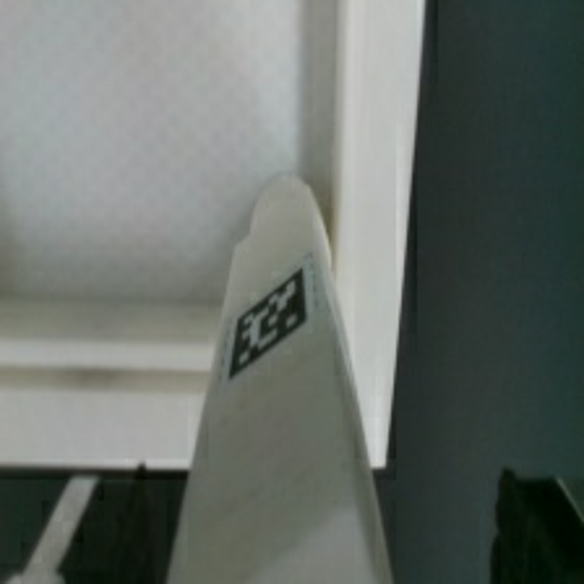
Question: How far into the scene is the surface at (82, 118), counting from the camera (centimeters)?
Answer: 17.0

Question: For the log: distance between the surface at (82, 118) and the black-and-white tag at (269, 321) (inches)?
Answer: 4.5

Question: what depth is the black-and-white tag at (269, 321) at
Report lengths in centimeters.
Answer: 10.2

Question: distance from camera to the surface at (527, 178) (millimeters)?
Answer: 189

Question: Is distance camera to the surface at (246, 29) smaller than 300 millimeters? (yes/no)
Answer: yes

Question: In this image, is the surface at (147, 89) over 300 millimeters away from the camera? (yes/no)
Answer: no

